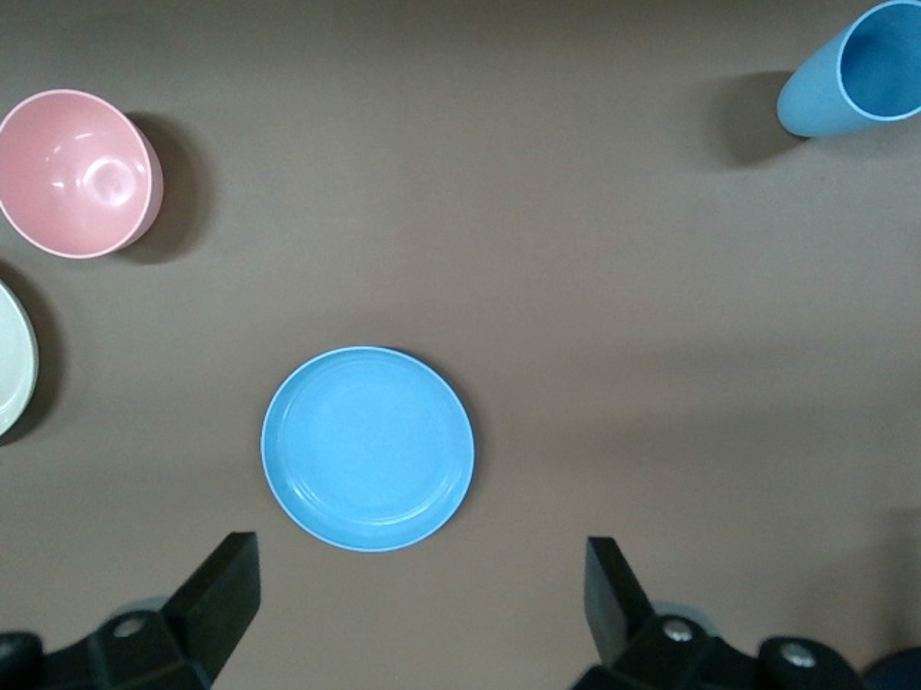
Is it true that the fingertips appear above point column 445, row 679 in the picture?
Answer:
Yes
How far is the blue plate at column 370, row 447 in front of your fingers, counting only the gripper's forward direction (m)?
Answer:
Approx. 0.368 m
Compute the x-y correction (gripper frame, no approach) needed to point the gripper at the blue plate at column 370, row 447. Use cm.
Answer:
7.6 cm to the left, 8.0 cm down
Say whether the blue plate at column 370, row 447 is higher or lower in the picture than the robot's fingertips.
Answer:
Higher
